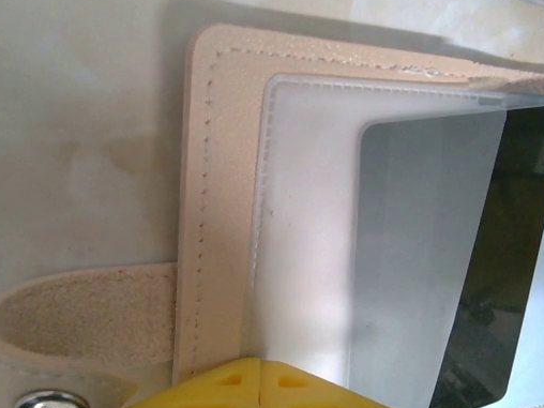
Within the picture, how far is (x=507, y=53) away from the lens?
0.100m

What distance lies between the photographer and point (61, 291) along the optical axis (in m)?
0.071

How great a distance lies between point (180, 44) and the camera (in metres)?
0.069

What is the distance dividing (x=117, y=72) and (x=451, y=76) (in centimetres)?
6.5

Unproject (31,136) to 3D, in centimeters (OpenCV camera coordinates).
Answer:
(-3.7, -1.0, 6.3)

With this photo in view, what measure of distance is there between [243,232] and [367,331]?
1.68 inches

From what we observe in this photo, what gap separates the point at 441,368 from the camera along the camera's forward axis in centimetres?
11.5

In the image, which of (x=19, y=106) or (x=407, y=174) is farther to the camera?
(x=407, y=174)

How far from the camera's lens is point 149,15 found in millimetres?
66

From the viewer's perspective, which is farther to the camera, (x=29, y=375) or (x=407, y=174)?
(x=407, y=174)

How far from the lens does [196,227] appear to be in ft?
0.243

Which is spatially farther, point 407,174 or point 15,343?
point 407,174

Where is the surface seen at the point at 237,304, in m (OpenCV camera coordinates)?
(-0.007, 0.020, 0.082)

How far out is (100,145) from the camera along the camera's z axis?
68 millimetres

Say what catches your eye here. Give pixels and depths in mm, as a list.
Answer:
- card holder [218, 181]: 73 mm
- snap strap [82, 326]: 73 mm

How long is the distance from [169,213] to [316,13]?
4.4 cm

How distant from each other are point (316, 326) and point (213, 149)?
4.6cm

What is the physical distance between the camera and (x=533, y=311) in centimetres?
12.6
